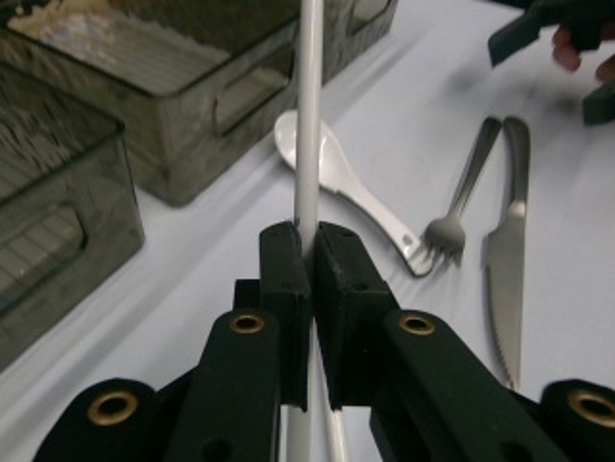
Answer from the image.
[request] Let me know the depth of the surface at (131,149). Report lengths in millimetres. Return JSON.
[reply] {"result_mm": 226}
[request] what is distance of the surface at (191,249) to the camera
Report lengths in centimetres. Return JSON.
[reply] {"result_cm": 23.0}
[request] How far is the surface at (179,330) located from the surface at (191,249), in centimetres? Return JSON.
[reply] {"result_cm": 4.9}
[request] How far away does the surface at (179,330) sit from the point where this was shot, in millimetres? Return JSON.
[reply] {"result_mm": 200}
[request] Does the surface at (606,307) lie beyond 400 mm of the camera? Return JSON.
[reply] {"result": false}
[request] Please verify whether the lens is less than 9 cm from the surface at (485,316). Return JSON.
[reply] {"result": false}
